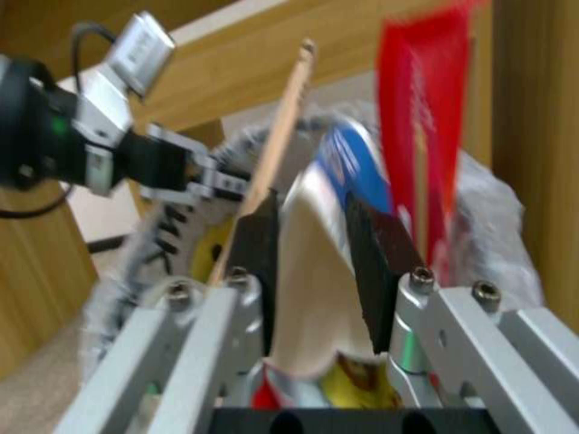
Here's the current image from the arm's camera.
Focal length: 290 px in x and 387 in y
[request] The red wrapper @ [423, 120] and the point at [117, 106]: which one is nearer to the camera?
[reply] The red wrapper @ [423, 120].
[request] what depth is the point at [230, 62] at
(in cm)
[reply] 42.3 centimeters.
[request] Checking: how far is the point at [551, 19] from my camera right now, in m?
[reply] 0.362 meters.
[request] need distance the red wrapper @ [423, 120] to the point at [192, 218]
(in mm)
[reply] 161 millimeters.
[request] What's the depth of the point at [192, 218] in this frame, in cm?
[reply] 21.6 centimeters.
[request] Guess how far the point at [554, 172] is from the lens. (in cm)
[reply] 38.6 centimeters.
